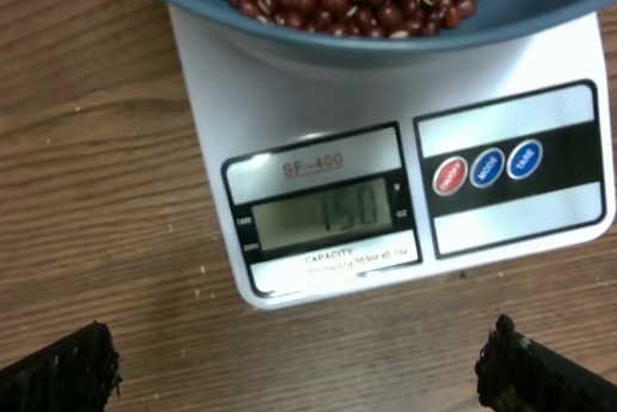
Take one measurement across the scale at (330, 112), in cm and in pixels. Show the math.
Actual size ~ 15.2 cm
Edges: (204, 161), (605, 79)
Size in the image = sqrt((605 - 204)**2 + (161 - 79)**2) = 409 px
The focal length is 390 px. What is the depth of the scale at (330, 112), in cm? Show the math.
Depth = focal length * actual size / size in the image = 390 * 15.2 / 409 = 14.5 cm
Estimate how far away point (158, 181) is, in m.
0.17
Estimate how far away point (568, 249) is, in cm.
16.8
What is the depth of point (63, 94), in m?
0.17
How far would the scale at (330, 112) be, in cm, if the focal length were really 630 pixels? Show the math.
Depth = focal length * actual size / size in the image = 630 * 15.2 / 409 = 23.4 cm
